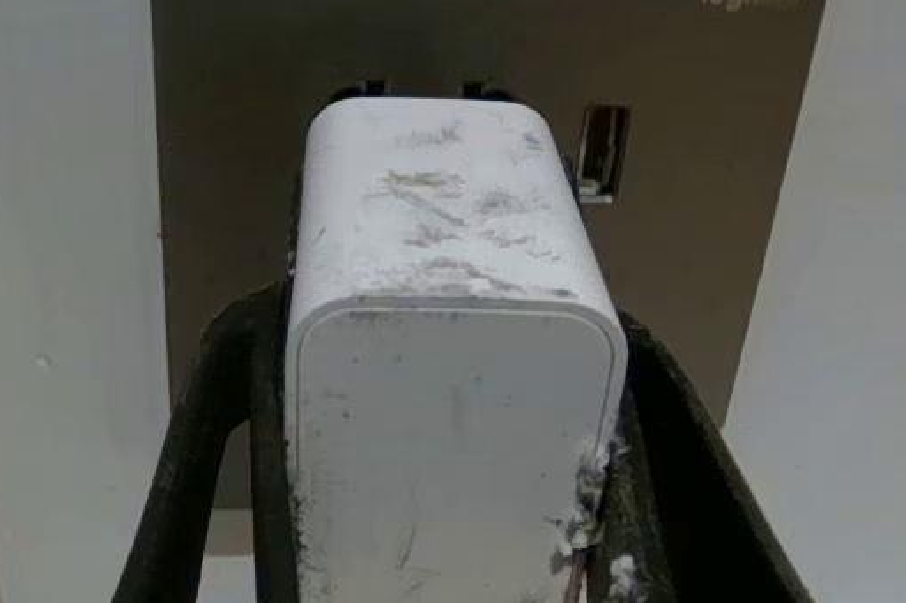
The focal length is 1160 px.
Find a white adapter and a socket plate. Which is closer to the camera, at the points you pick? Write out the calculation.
White adapter: at (457, 342), depth ≈ 9.8 cm
Socket plate: at (653, 23), depth ≈ 14.2 cm
Compare the depths: 9.8 < 14.2
Closer to the camera: white adapter
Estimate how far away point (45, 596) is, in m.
0.198
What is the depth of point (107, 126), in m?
0.157
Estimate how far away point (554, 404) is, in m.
0.102
